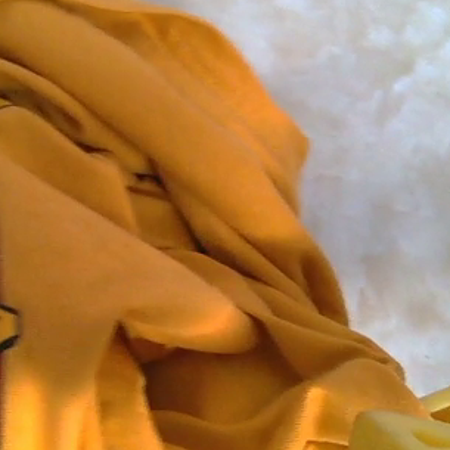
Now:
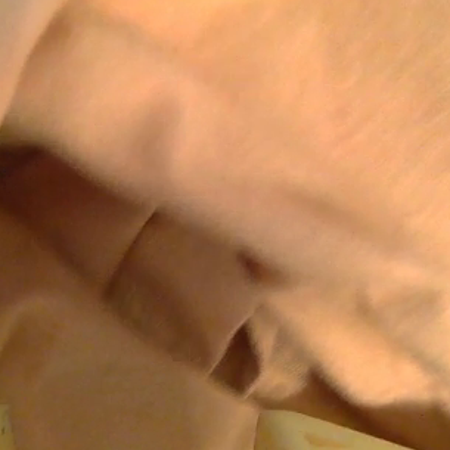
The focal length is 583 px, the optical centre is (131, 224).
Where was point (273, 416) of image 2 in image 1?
on the gripper
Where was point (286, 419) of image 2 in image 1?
on the gripper
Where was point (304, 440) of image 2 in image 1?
on the gripper
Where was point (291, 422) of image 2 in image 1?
on the gripper
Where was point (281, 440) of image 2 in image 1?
on the gripper
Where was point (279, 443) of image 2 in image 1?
on the gripper
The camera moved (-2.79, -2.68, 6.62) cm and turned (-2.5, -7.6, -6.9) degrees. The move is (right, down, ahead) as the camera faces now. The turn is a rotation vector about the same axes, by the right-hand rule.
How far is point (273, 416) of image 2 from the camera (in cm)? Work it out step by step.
Match in image 1: it moves with the camera, so can't triangulate
Depth by eye ~ 8.7 cm
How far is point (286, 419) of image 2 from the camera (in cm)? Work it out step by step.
Match in image 1: it moves with the camera, so can't triangulate
Depth by eye ~ 8.5 cm
